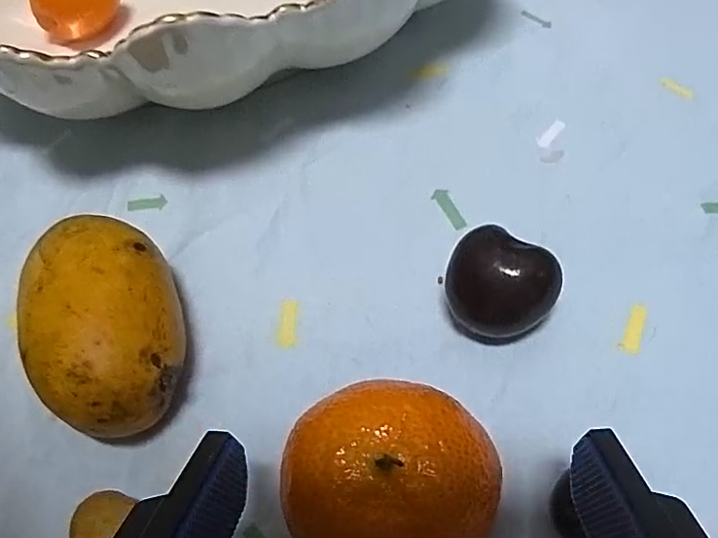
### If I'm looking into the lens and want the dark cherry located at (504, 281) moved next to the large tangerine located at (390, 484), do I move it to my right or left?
right

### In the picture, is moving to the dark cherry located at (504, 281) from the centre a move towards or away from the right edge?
towards

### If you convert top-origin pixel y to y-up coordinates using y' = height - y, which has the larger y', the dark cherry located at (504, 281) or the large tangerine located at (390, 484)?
the dark cherry

